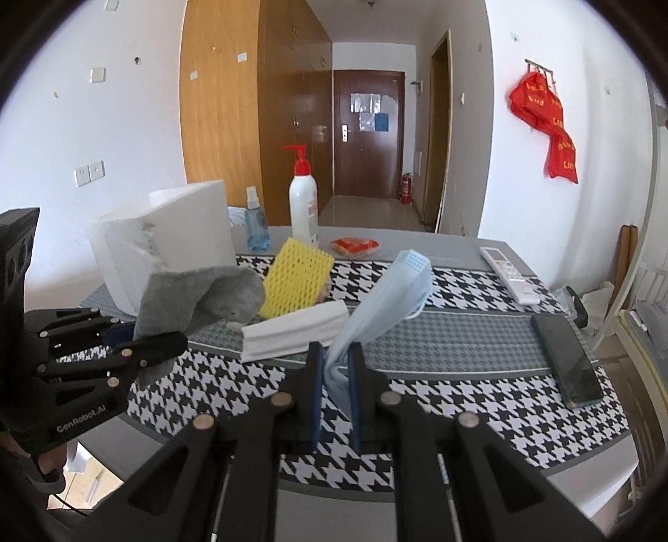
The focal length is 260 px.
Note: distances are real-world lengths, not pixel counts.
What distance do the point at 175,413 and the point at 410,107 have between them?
13.199ft

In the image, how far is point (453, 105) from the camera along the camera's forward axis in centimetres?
145.8

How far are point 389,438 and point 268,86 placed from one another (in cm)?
175.6

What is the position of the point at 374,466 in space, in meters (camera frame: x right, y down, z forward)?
(0.032, 0.147, 0.165)

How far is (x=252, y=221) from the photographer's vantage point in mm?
463

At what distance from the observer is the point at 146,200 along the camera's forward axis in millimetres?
352

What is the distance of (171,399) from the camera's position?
0.21m

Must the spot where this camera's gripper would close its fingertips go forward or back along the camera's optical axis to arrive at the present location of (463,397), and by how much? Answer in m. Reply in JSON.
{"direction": "forward", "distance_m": 0.084}

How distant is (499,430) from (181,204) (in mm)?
429

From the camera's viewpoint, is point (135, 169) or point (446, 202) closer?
point (135, 169)

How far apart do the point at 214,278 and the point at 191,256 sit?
0.19 m

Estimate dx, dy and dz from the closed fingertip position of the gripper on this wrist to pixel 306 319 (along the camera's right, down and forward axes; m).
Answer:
(-0.031, 0.002, 0.147)

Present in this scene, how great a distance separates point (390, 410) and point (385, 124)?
3945 mm

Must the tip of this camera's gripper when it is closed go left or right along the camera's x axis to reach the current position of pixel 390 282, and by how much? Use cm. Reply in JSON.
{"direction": "right", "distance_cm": 2.7}

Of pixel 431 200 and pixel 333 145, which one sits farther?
pixel 333 145

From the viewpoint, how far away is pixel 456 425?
0.200 feet

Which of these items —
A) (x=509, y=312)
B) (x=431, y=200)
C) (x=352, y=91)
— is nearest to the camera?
(x=509, y=312)

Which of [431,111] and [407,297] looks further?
[431,111]

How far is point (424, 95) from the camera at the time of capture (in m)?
2.31

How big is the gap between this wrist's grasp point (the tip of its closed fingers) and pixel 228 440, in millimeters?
77

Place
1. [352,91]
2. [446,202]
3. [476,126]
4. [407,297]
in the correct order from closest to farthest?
1. [407,297]
2. [476,126]
3. [446,202]
4. [352,91]

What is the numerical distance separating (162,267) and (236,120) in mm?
1397

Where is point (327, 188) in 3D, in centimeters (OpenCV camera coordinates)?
(-9.7, -133.4, 341.6)

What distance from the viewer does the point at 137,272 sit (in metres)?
0.26

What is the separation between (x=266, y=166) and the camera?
144.3cm

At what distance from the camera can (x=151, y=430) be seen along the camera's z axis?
172 millimetres

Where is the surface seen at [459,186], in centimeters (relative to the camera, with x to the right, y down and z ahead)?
(86.9, -67.2, 153.2)
